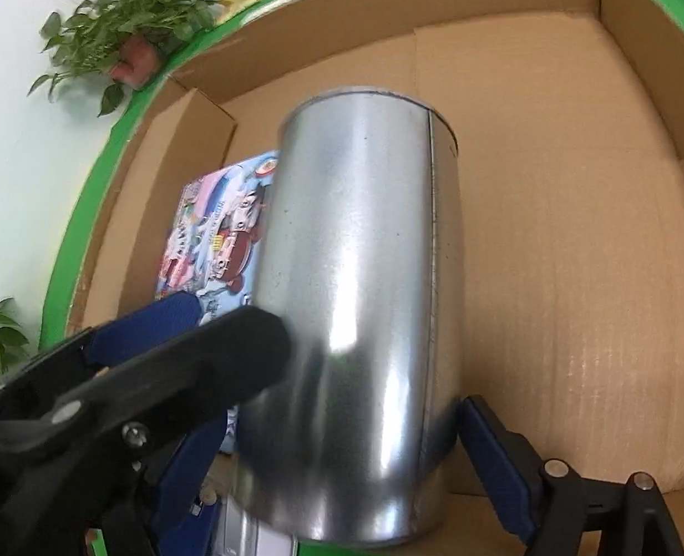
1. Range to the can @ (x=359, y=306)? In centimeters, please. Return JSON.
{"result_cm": 9.2}
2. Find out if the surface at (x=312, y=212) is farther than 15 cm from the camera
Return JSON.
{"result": false}
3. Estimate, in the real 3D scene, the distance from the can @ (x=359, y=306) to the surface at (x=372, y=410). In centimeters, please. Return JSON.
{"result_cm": 2.8}
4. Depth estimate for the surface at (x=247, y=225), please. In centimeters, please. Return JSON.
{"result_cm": 19.4}
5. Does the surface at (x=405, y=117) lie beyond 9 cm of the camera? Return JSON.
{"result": true}
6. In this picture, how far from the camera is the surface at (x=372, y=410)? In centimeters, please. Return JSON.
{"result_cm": 8.5}
